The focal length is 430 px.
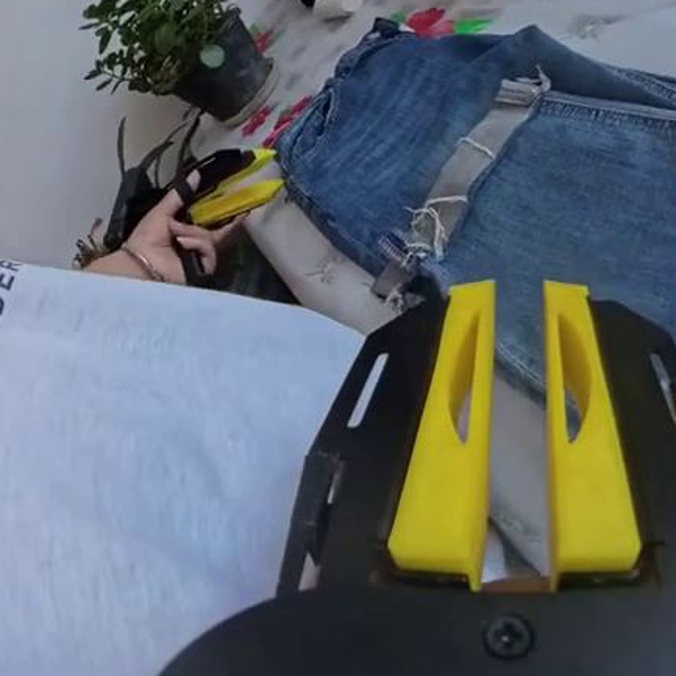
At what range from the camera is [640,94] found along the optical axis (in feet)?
0.748

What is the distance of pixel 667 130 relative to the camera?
0.208m

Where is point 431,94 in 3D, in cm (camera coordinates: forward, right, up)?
(39.1, 8.1, 24.5)

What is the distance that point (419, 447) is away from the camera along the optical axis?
0.254 feet

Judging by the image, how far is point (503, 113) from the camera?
0.319 meters

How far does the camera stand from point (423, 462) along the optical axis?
7.5 centimetres

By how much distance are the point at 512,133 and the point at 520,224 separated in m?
0.085

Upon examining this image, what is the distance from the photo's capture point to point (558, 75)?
28.4 cm

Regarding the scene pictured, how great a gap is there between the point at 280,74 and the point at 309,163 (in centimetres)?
52.0

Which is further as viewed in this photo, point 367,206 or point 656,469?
point 367,206

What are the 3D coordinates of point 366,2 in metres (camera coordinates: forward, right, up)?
(0.735, 0.007, 0.668)

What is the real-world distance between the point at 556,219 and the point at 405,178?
0.167 meters

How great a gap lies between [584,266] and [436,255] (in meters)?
0.119

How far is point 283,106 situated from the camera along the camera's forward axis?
77.6 cm

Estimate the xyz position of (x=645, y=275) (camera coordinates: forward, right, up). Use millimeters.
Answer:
(205, 174, 35)

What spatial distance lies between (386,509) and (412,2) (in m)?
0.799

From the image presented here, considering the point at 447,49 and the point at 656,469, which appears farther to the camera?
the point at 447,49

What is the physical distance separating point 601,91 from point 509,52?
0.349 feet

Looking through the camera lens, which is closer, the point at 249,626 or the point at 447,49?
the point at 249,626

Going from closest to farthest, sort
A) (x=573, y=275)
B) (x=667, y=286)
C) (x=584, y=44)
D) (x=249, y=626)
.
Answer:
1. (x=249, y=626)
2. (x=667, y=286)
3. (x=573, y=275)
4. (x=584, y=44)

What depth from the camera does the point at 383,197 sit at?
396 mm

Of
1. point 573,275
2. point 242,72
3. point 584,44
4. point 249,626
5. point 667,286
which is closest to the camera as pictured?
point 249,626

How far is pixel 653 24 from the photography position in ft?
0.893
